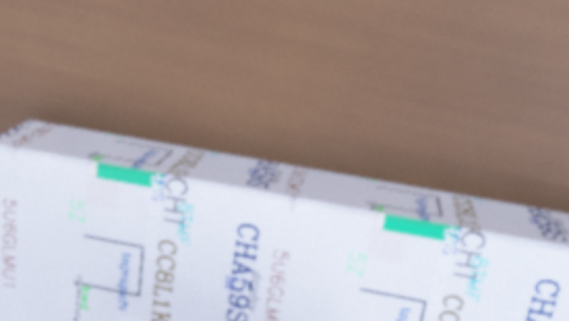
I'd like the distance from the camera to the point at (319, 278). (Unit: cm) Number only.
14.4
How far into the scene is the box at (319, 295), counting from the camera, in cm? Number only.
14.5
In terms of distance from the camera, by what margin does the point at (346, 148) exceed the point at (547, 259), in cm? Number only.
2.1
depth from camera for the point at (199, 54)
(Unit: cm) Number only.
15.7
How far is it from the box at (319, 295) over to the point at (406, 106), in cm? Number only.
4.4
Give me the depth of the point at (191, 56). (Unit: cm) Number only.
15.7
